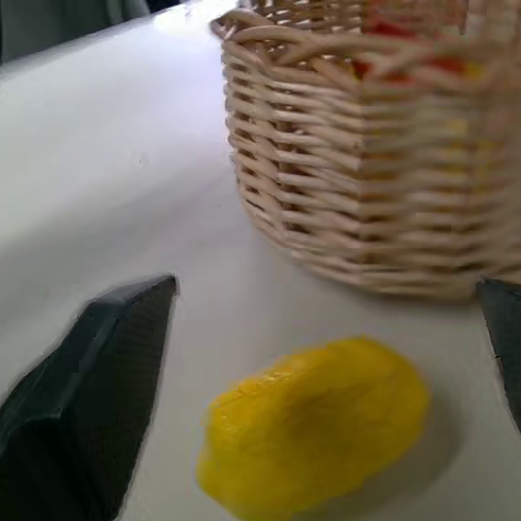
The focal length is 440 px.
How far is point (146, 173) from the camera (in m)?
0.308
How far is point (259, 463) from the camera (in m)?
0.122
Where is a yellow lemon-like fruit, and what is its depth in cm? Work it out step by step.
Pixel: (307, 427)
Endpoints: (199, 483), (417, 375)
Size in pixels = sqrt((417 - 199)^2 + (483 - 375)^2) = 243 px
Physical size: about 7.3 cm
Depth = focal length * physical size / size in pixels = 440 * 7.3 / 243 = 13.2 cm
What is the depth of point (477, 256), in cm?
16.8
